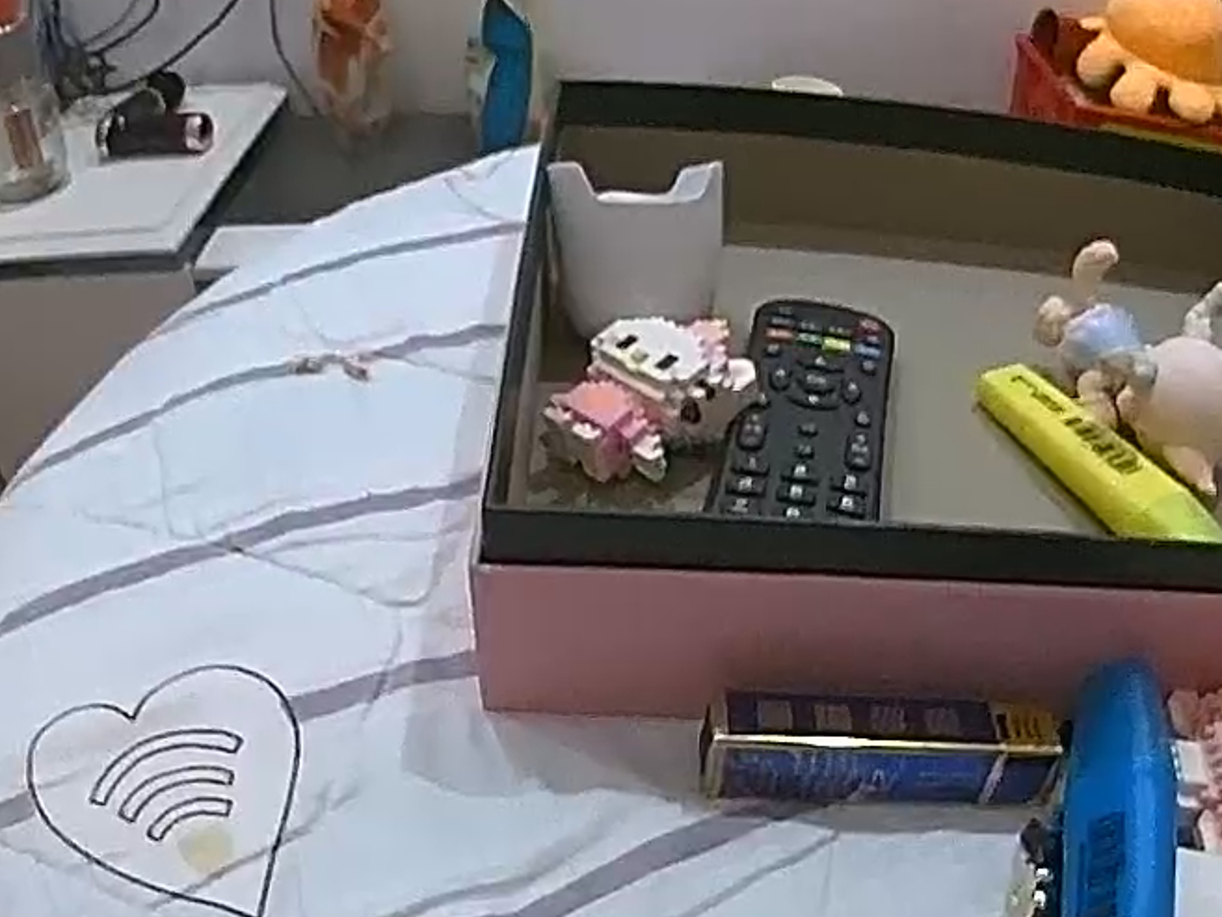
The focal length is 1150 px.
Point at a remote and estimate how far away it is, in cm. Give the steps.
Location: (806, 451)
Opposite edges: (751, 406), (886, 418)
Apparent span = √((886 − 751)² + (418 − 406)²) = 136 px
Actual span ≈ 3.8 cm
Distance from the camera = focal length × actual span ÷ apparent span = 1150 × 3.8 ÷ 136 = 32.1 cm
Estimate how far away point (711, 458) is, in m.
0.317
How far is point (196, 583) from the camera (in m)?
0.285
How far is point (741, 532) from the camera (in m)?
0.223
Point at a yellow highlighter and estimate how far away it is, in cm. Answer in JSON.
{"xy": [1023, 400], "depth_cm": 31.9}
